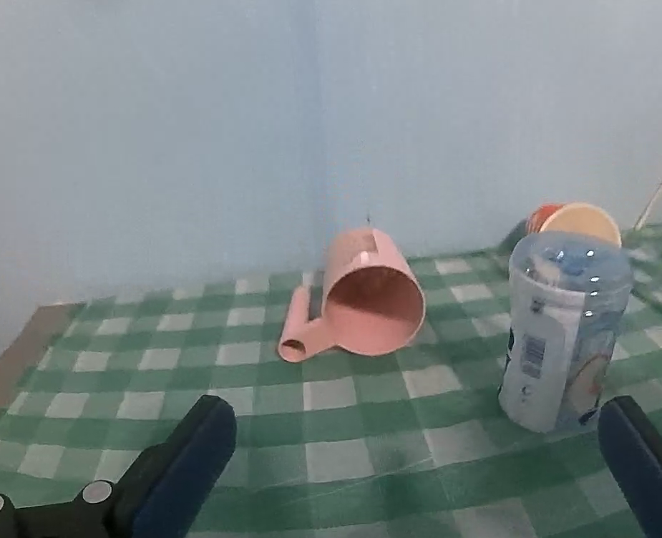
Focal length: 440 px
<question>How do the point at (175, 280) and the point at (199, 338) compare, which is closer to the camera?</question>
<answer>point at (199, 338)</answer>
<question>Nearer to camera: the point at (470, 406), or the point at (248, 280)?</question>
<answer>point at (470, 406)</answer>
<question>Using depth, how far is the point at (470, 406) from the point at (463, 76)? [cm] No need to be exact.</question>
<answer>32</answer>
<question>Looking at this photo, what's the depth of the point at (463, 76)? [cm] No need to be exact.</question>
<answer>40</answer>
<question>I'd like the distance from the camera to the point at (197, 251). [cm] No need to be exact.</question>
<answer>45</answer>
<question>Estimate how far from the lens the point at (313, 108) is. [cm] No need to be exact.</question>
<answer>41</answer>
